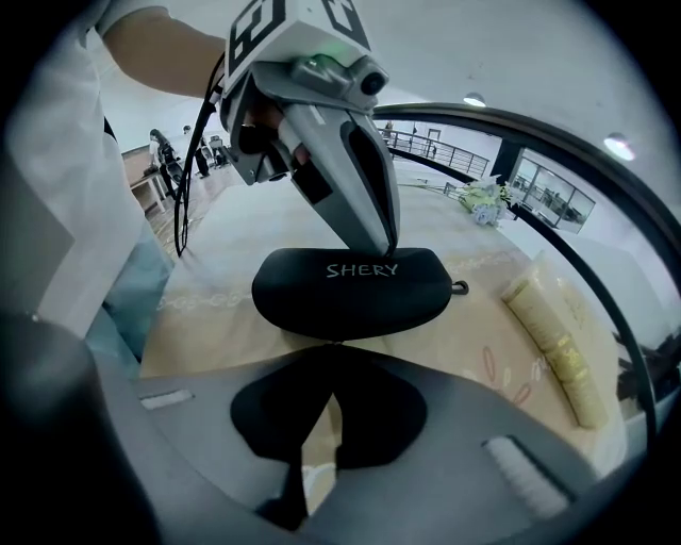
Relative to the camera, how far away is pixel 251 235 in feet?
0.701

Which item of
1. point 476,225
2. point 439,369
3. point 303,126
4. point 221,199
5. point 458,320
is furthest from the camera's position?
point 221,199

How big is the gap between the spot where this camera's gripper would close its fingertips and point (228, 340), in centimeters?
8.6

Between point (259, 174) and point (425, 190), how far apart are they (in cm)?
43.8

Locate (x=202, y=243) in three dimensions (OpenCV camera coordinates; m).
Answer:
(-0.209, -0.038, 0.201)

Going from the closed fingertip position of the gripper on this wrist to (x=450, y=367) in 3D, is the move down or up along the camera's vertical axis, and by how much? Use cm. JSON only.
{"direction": "down", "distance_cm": 2.6}

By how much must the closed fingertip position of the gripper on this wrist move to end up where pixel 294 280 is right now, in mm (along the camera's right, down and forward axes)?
(-25, -44, 5)

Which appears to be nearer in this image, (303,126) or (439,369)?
(303,126)

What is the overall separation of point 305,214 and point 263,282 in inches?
6.99

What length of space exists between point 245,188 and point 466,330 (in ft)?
1.692

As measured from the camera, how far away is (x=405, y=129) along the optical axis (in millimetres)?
3787

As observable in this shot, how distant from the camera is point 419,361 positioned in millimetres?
106

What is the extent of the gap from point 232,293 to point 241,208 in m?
0.218

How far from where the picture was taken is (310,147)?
6.6cm

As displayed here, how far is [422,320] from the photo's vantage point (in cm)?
11.0

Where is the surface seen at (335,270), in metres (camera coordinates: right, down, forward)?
(-0.003, 0.002, 0.117)

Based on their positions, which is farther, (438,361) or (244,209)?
(244,209)

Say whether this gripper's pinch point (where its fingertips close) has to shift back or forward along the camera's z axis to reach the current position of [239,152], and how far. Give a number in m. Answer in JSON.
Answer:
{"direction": "back", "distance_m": 0.027}

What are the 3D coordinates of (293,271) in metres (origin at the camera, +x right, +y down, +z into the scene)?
(-0.034, 0.003, 0.115)

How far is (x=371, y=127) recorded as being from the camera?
0.101 m

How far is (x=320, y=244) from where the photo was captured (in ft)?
0.665

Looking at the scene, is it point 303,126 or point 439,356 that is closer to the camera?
point 303,126

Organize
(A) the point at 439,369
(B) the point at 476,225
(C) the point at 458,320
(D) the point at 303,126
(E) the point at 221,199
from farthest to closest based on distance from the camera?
(E) the point at 221,199 → (B) the point at 476,225 → (C) the point at 458,320 → (A) the point at 439,369 → (D) the point at 303,126

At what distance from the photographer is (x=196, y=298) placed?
13.5 cm

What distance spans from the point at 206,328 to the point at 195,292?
5.4 cm

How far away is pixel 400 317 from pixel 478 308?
0.109 m

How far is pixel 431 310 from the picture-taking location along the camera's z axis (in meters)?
0.110
